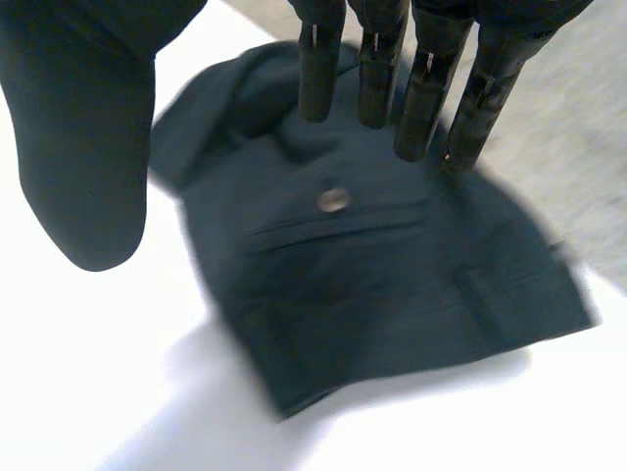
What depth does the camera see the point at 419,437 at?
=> 13.1 inches from the camera.
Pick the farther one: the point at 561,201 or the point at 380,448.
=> The point at 561,201 sits farther back.
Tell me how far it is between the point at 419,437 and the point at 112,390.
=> Roughly 10.3 inches in a straight line.
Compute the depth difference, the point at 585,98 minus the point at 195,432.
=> About 10.3 inches further away.
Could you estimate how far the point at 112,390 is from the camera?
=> That's 12.2 inches.
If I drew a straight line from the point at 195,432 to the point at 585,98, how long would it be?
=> I'd say 26.2 inches.
